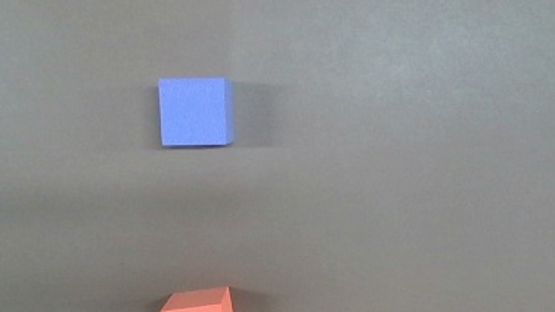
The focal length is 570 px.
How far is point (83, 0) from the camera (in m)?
0.56
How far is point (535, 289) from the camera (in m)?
0.61
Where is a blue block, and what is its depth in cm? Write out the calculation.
Position in the image: (198, 117)
Edge pixels: (161, 112), (232, 112)
Apparent size = 232 - 161 = 71 px
True size ~ 6.4 cm
Distance from the camera = focal length * true size / apparent size = 570 * 6.4 / 71 = 51.4 cm
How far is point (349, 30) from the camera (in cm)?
55.6
